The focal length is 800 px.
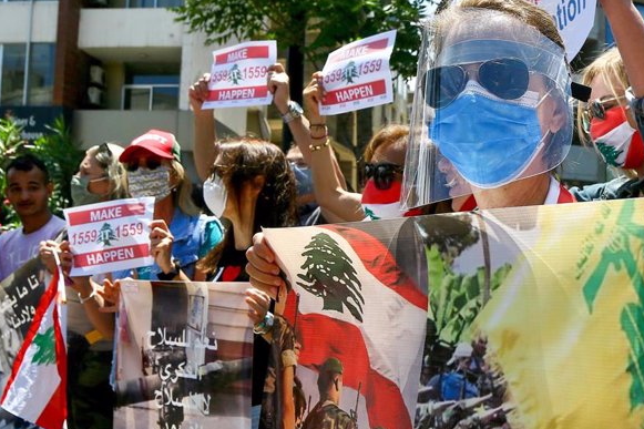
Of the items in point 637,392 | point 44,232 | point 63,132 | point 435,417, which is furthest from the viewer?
point 63,132

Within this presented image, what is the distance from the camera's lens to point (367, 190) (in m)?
3.21

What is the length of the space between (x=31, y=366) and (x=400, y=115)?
9.22 feet

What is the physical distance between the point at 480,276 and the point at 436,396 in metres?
0.23

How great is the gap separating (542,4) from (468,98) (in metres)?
0.89

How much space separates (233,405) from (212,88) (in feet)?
6.60

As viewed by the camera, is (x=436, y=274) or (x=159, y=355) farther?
(x=159, y=355)

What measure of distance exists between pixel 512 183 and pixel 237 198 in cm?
179

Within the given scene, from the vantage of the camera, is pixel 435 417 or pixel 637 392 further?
pixel 435 417

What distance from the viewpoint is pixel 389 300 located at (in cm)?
160

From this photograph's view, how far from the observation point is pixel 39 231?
445 cm

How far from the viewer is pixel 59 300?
3.50 metres

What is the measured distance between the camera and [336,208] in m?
3.52

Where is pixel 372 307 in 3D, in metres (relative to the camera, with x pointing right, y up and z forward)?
(0.10, -0.19, 1.63)

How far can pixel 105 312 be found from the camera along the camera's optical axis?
351 centimetres

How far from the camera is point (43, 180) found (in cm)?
464

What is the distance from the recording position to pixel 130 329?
3104mm

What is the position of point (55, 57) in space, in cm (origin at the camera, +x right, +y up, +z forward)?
(-653, 387, 1978)

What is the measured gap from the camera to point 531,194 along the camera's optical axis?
157cm

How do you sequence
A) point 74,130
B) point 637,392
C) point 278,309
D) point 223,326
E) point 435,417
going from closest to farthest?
1. point 637,392
2. point 435,417
3. point 278,309
4. point 223,326
5. point 74,130

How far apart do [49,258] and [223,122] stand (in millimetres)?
14881

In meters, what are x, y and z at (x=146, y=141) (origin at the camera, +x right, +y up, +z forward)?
(-0.80, 0.34, 3.69)

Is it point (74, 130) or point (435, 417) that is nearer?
point (435, 417)
